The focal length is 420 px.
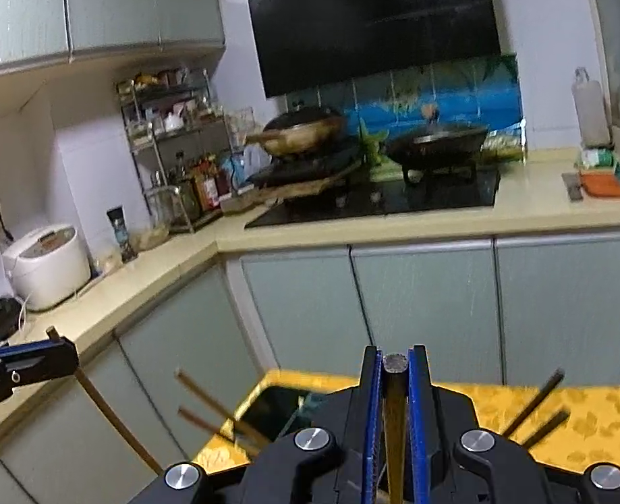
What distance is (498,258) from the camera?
0.895 metres

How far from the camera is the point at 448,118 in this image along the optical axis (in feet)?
4.392

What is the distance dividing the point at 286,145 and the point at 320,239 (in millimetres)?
340

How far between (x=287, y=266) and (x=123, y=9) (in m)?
1.045

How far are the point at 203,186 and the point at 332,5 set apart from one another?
0.809 metres

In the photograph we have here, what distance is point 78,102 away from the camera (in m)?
1.209

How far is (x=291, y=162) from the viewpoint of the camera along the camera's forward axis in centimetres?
127.8

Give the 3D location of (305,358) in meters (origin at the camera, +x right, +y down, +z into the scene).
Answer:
(-0.022, 0.341, 1.312)

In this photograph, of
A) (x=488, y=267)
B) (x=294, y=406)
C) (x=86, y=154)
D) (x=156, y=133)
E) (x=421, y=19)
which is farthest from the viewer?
(x=156, y=133)

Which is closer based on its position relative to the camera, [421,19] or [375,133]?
[421,19]

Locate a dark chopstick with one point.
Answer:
[395, 465]

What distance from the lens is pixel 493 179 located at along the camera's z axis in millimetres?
1116

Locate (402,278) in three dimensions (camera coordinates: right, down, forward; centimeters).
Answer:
(23.3, 6.8, 103.3)

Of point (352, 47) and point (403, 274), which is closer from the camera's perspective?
point (403, 274)

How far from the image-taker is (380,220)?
1038 mm

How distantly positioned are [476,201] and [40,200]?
136.3cm

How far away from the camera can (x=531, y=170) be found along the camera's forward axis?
1.161m

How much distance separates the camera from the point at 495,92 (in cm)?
122.7
